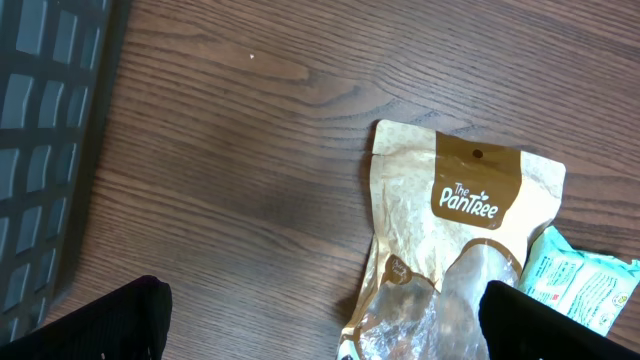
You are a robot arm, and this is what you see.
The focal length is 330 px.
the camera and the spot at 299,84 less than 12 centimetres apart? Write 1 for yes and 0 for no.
0

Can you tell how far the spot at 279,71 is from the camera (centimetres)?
About 24.4 centimetres.

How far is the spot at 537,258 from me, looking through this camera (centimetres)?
I'd say 24.5 centimetres.

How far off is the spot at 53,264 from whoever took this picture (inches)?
Maybe 8.6 inches.

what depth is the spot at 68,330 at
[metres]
Depth: 0.063 metres.

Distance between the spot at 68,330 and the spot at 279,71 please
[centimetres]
My estimate is 21.3 centimetres.

